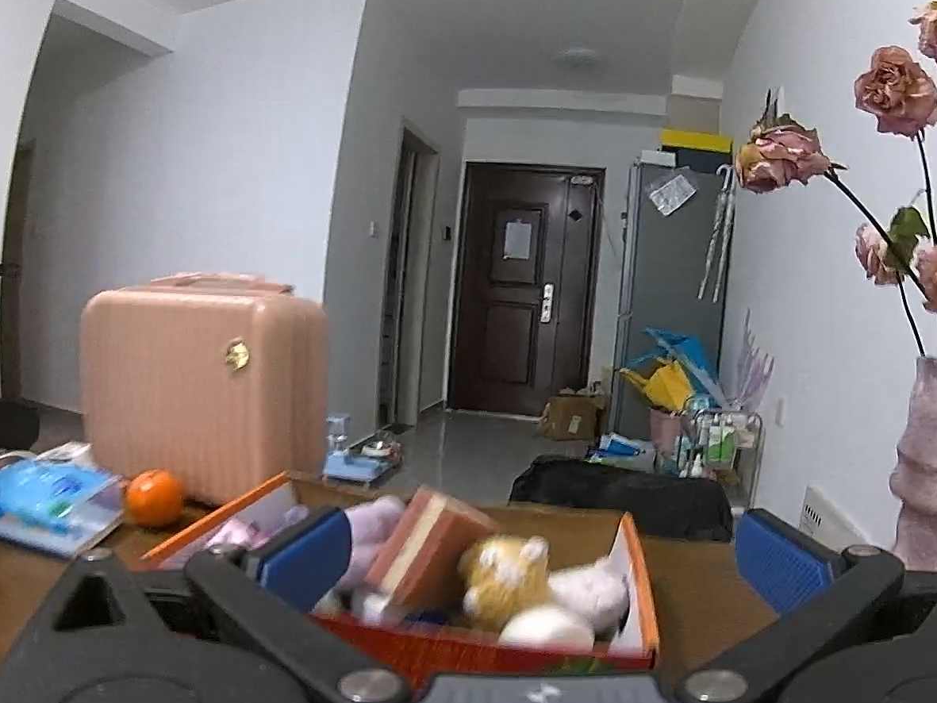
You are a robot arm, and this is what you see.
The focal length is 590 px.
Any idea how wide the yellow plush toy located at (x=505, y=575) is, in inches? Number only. 2.1
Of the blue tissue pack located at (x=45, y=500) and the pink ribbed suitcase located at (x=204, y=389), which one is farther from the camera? pink ribbed suitcase
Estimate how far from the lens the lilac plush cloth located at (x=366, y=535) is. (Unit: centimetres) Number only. 36.4
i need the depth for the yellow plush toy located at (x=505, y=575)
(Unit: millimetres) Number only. 342
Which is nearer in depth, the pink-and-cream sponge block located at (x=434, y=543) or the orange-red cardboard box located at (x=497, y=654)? orange-red cardboard box
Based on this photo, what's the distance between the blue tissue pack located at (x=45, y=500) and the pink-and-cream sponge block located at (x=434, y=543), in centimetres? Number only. 38.8
